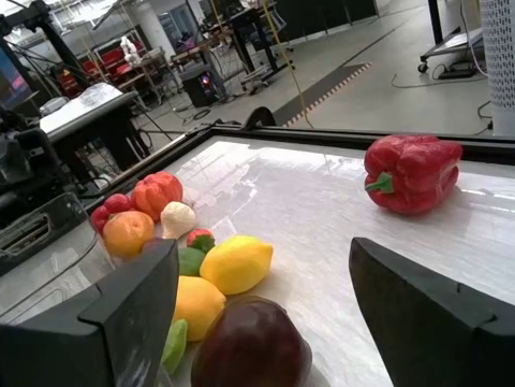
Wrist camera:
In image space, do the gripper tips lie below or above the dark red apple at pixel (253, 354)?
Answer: above
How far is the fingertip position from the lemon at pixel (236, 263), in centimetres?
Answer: 20.9 cm
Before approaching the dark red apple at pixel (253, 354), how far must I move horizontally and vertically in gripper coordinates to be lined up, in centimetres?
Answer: 0.1 cm to the right; 9.6 cm down
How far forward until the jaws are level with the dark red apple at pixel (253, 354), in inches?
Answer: 2.2 in
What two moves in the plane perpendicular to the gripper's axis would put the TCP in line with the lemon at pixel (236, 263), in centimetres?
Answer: 0.8 cm to the left; 11.1 cm down
